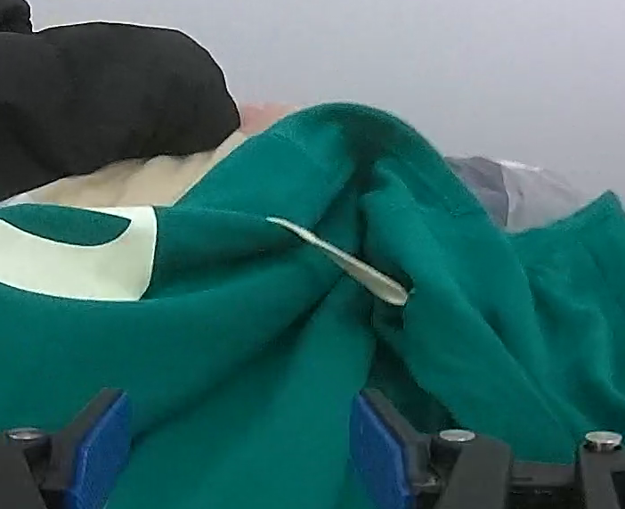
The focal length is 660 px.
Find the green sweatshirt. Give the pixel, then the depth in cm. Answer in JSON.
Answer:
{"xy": [245, 314], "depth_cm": 29.1}

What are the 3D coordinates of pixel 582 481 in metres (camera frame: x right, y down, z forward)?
(0.041, 0.033, 0.090)

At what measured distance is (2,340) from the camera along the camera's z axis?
238 mm

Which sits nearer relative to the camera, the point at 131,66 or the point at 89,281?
the point at 89,281

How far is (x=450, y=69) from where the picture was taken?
1614mm

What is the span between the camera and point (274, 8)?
1.519m

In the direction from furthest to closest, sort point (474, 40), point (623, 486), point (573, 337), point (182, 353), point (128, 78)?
1. point (474, 40)
2. point (128, 78)
3. point (573, 337)
4. point (182, 353)
5. point (623, 486)

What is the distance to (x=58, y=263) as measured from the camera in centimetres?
28.1

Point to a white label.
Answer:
(345,255)

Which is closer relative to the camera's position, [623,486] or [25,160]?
[623,486]

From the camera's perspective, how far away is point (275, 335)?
308 mm

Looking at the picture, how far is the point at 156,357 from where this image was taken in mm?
264

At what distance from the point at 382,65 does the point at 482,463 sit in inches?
62.49

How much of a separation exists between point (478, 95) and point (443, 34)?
0.611 feet

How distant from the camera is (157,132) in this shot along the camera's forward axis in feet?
1.692

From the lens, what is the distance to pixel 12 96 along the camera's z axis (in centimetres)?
41.9

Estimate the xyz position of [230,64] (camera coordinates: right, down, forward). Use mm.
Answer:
(-196, -463, 1577)

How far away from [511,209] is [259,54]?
111.7cm

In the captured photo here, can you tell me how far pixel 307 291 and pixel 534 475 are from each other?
0.718 feet
